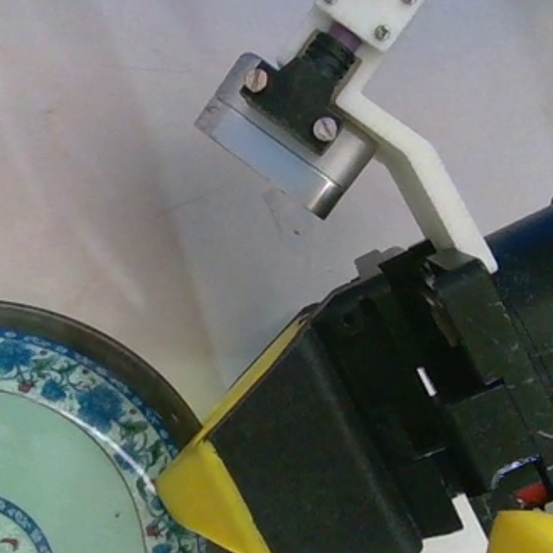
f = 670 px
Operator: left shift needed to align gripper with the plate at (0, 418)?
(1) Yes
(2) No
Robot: 1
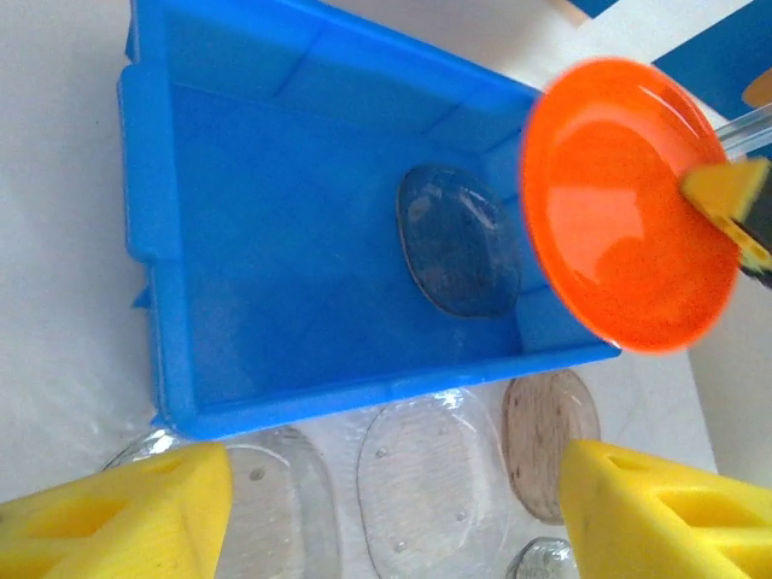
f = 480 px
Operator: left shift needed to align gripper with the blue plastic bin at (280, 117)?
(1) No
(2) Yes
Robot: 2
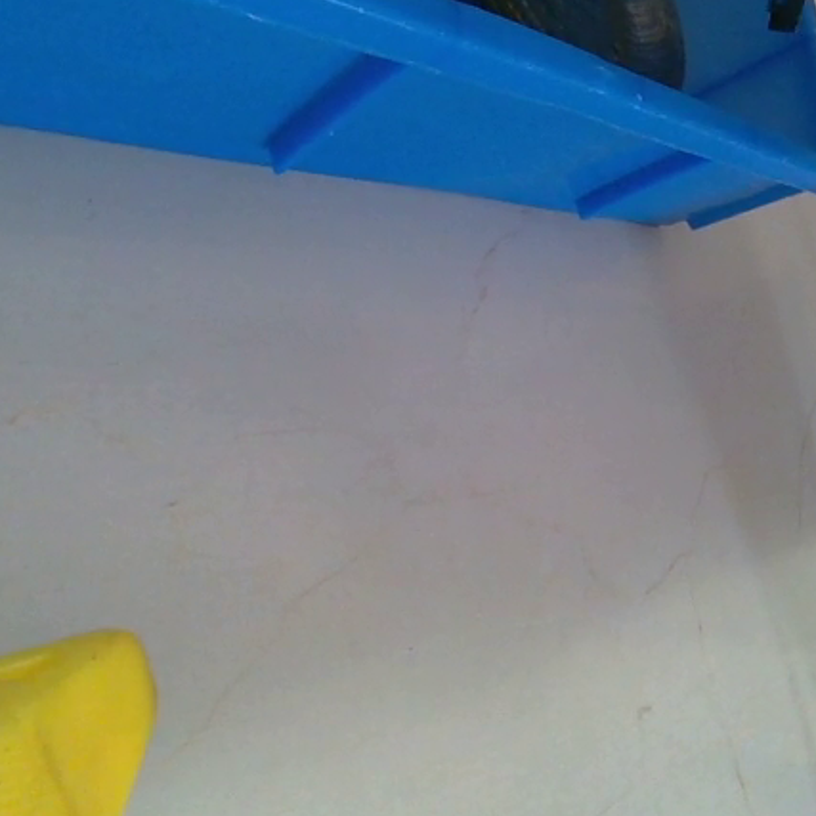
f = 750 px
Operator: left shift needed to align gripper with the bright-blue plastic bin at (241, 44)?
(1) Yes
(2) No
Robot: 1
